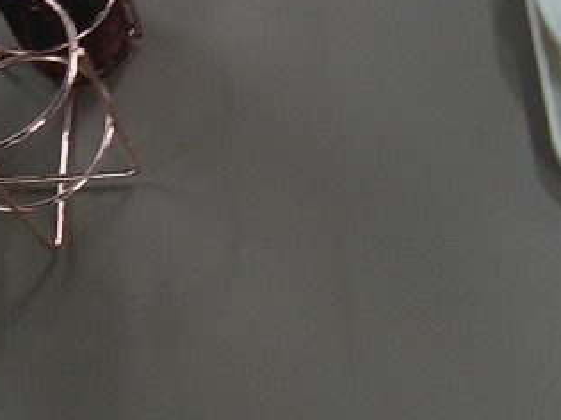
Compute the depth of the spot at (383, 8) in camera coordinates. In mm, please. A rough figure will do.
approx. 492 mm
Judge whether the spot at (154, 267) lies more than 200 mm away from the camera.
yes
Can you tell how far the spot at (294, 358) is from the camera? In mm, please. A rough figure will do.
approx. 403 mm
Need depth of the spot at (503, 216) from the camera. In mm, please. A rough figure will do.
approx. 432 mm
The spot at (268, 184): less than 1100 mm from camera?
yes
